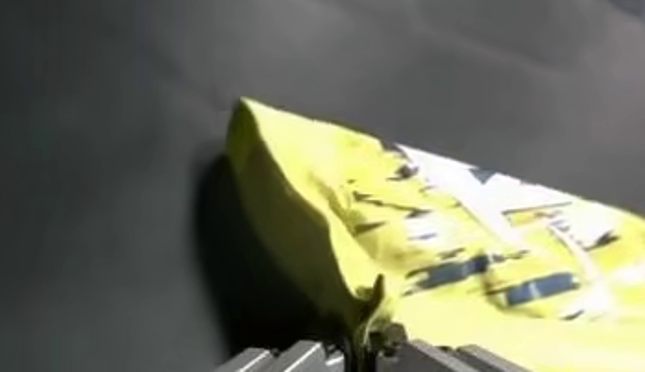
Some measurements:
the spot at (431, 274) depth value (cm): 27.4
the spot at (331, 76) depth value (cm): 32.9
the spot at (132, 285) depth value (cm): 21.6
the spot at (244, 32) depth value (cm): 32.8
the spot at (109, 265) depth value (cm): 21.8
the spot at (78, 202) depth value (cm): 22.9
